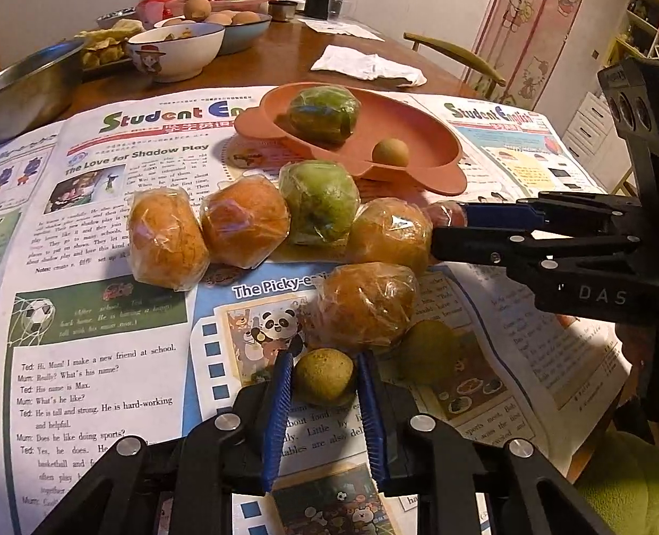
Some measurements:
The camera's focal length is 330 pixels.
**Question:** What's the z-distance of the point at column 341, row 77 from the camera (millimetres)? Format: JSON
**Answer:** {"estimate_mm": 366}

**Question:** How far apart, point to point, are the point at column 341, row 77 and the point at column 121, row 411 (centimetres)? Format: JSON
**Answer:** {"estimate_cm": 41.0}

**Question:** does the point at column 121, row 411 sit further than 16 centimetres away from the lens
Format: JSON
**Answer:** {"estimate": false}

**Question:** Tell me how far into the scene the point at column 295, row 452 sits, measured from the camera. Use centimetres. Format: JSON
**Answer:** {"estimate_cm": 10.6}

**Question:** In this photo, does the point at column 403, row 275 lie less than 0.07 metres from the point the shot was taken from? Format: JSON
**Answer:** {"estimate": false}

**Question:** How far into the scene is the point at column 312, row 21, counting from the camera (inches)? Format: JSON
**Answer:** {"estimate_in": 26.1}

